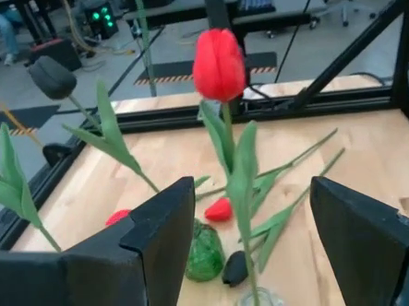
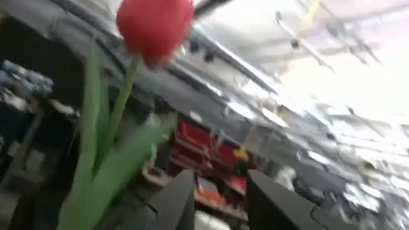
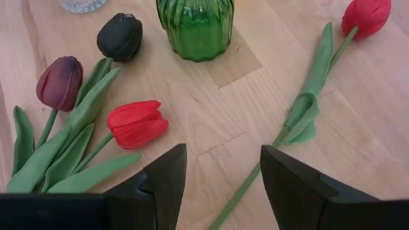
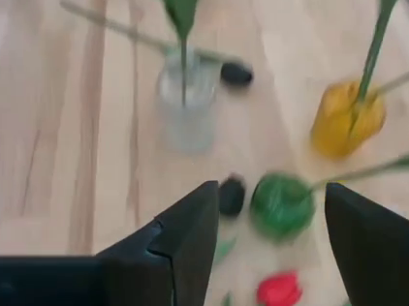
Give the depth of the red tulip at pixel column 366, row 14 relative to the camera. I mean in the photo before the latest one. roughly 0.175 meters
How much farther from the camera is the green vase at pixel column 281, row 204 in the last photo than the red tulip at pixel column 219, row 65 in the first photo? 0.104 meters
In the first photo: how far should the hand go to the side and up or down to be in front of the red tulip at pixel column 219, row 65 left 0.015 meters, then up 0.037 meters
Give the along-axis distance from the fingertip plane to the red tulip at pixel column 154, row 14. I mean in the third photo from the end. roughly 0.051 meters
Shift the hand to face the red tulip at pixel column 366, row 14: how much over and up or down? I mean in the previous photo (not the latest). right 0.127 meters, then up 0.075 meters
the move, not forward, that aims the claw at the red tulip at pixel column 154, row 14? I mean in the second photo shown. left 0.029 meters, then up 0.062 meters
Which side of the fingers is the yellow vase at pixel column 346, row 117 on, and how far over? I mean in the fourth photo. right 0.095 meters
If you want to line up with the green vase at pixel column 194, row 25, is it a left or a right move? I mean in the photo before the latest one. left
